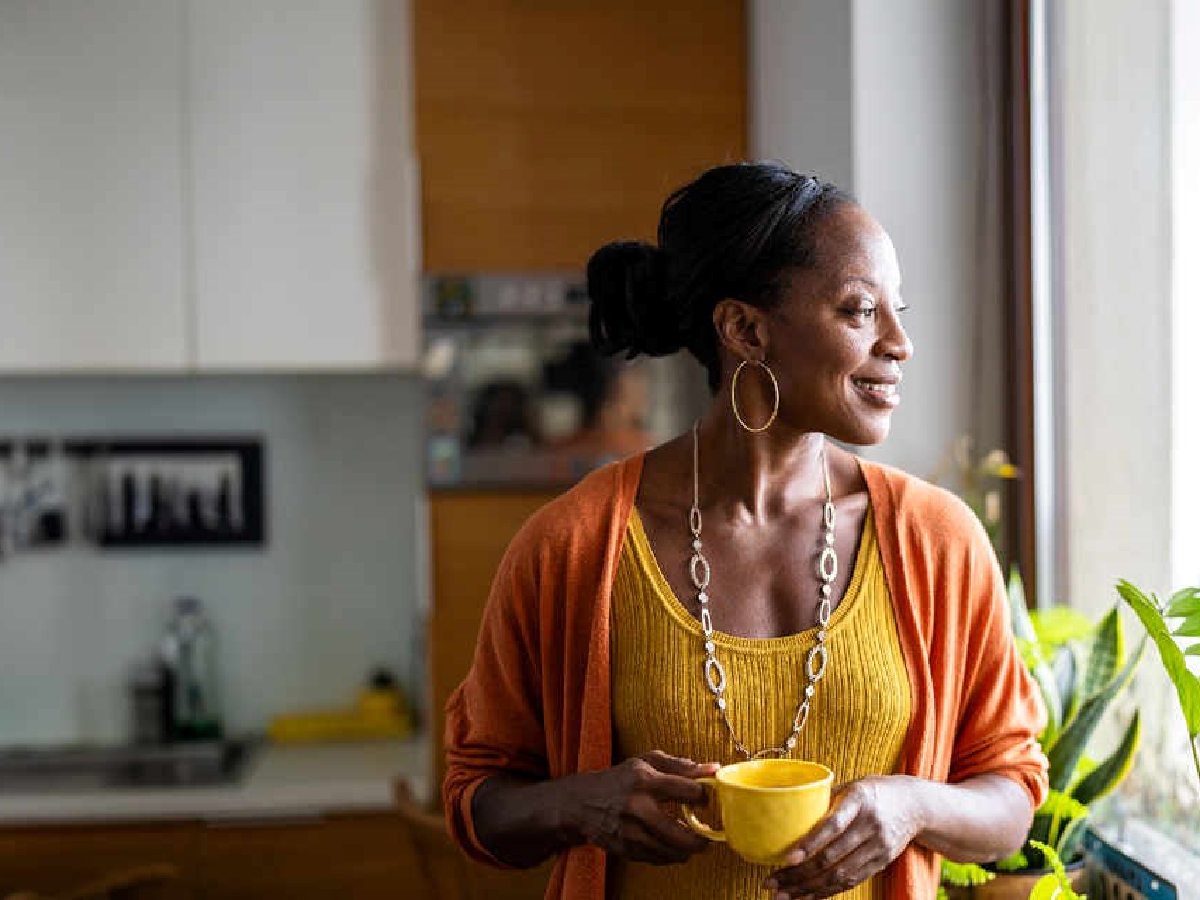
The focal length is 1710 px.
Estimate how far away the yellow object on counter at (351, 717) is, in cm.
318.8
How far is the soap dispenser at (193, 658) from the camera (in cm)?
320.9
